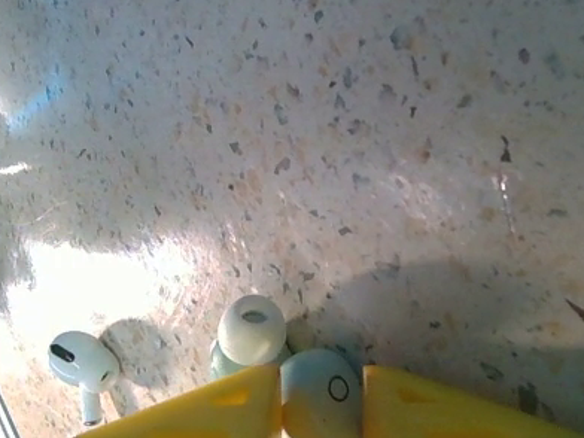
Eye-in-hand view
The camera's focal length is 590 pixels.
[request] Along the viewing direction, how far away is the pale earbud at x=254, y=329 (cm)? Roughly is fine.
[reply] approximately 11 cm
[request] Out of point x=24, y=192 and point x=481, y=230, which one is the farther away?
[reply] point x=24, y=192
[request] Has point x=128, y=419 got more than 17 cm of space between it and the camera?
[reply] no
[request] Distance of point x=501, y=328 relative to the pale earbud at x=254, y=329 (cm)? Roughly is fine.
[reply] approximately 4 cm
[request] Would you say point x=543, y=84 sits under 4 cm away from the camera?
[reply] no
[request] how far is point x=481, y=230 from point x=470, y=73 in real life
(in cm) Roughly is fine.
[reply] approximately 2 cm
